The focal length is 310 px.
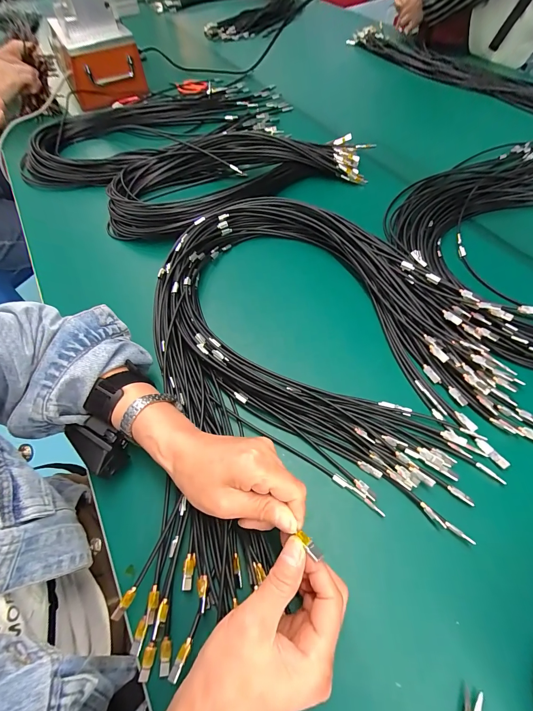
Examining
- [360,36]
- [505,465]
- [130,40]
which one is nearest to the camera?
[505,465]

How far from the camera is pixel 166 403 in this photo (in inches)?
11.64

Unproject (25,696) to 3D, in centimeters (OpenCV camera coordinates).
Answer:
(-13.7, 19.3, 17.6)

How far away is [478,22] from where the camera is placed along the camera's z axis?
31.74 inches

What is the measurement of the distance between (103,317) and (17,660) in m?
0.281

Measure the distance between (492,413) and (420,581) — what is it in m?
0.181

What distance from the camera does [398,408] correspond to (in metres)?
0.336

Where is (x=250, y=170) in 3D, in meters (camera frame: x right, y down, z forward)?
(-0.029, -0.347, 0.585)

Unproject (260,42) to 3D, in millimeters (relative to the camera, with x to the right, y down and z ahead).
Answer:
(-20, -1055, 1050)

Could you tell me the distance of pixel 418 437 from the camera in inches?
12.67

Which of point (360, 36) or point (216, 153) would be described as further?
point (360, 36)

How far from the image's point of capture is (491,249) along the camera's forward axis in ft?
1.565

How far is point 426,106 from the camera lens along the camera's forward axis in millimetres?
805

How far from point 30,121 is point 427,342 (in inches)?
40.12

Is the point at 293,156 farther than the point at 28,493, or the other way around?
the point at 293,156

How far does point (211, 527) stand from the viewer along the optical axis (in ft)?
0.927

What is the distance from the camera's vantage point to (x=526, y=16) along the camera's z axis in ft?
2.553

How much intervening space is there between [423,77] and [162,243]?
874 millimetres

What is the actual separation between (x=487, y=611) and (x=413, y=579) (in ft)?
0.198

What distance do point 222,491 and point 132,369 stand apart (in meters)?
0.157

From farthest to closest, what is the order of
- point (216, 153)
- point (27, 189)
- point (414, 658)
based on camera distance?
point (27, 189) > point (216, 153) > point (414, 658)

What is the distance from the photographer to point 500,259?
47.5cm
